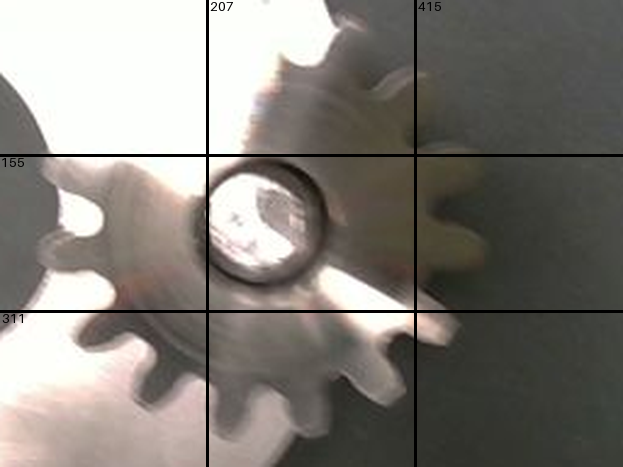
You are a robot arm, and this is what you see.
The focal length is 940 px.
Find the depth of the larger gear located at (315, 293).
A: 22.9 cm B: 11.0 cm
B
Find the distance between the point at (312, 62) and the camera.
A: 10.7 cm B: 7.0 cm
A
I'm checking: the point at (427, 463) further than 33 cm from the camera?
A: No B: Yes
A
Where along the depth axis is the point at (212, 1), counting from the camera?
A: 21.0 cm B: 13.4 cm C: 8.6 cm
B
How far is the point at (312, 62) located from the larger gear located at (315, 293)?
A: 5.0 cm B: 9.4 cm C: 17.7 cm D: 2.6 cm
D
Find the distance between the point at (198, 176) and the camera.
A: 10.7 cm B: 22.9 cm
A
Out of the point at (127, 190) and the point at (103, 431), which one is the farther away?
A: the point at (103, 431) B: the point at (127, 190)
A
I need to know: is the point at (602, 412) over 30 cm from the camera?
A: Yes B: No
B
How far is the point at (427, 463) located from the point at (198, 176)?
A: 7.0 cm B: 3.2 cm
A
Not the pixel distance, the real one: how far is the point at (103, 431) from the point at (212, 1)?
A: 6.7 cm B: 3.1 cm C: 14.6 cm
A
